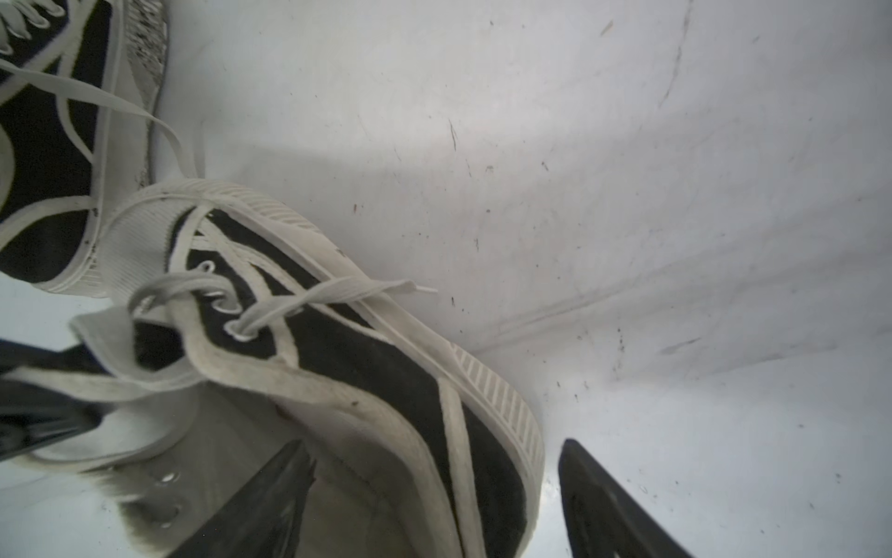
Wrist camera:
Query: How far are the fingers' ends from the shoe at [72, 149]?
Result: 282 mm.
